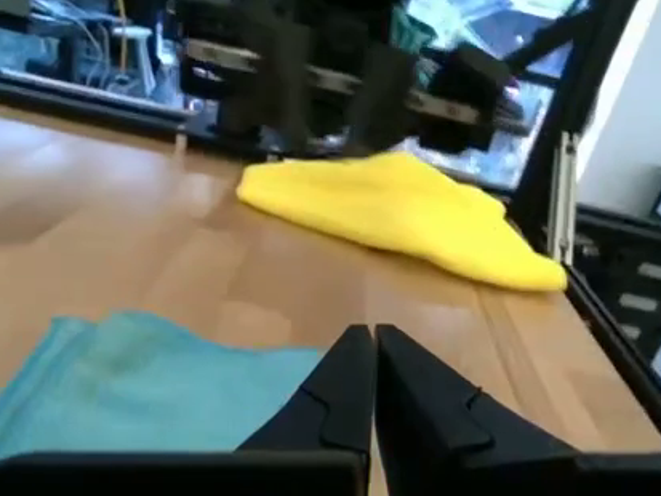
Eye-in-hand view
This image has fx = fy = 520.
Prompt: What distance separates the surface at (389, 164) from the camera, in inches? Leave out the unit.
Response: 21.2

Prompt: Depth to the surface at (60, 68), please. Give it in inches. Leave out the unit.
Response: 79.3

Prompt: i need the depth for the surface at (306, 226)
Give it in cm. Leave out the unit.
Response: 48.2

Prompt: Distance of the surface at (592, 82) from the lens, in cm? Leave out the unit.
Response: 55.3

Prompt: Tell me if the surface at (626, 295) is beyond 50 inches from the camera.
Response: no

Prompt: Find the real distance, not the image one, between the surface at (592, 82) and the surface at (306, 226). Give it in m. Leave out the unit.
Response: 0.344

